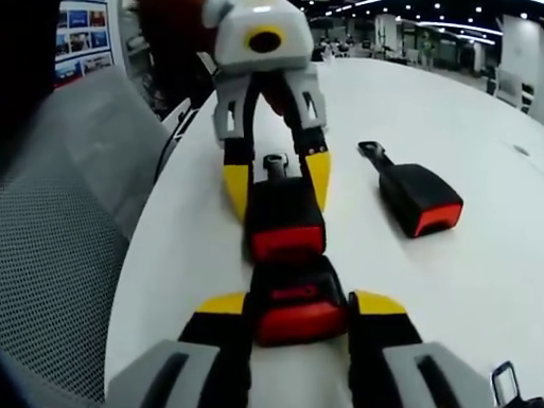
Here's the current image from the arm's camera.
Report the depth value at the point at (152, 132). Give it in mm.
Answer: Approx. 311 mm
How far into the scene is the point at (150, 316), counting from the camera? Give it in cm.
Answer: Approx. 12.7 cm
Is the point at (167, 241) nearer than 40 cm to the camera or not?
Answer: Yes
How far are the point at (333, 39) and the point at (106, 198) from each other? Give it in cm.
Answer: Approx. 685.5 cm
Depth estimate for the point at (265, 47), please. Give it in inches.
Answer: Approx. 5.2 in
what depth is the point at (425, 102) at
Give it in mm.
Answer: Approx. 399 mm
